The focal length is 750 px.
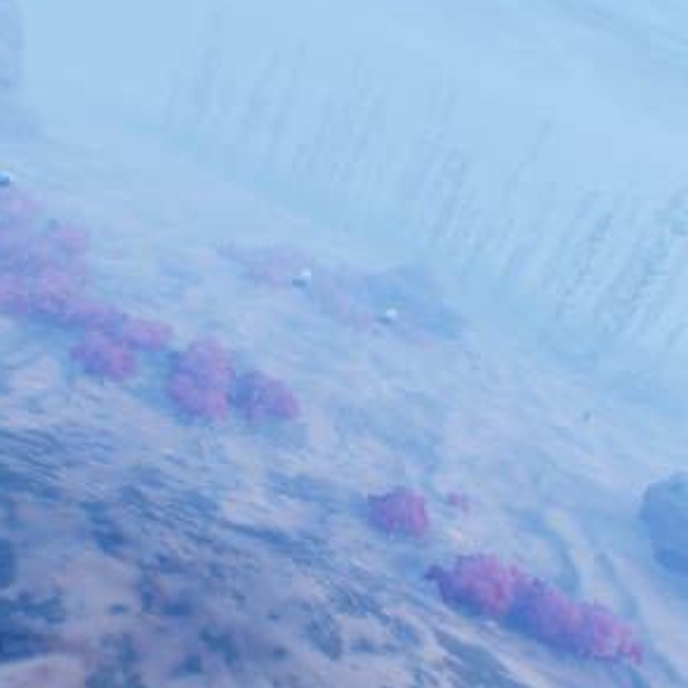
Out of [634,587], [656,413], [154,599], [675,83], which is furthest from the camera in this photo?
[675,83]

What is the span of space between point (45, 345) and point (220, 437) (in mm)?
3688

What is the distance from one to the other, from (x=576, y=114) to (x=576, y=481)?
62824 mm

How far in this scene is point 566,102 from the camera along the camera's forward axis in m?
68.5

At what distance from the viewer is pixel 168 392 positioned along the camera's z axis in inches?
528

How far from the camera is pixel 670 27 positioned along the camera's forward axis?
102ft

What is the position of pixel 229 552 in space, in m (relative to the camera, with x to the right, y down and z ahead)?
(-1.10, 2.04, 7.03)

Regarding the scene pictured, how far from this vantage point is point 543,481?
1727cm

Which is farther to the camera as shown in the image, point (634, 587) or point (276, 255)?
point (276, 255)

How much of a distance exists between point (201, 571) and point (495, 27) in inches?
1868

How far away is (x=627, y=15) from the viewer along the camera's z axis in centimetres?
3216

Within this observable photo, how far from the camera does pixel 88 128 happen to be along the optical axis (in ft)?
127

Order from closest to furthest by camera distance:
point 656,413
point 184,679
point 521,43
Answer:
point 184,679
point 656,413
point 521,43

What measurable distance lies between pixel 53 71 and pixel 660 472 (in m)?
49.3

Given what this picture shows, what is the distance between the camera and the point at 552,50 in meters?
47.3

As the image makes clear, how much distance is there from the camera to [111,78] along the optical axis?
2682 inches

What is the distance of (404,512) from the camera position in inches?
480

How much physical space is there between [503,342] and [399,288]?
19.0 feet

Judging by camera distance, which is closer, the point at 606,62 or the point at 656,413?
the point at 656,413

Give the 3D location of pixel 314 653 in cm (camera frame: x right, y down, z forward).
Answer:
(-25, 267, 609)

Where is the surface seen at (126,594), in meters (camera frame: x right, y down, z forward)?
(-1.65, 1.93, 5.49)

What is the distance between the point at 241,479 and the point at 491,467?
23.7 feet

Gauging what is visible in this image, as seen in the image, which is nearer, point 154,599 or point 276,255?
point 154,599
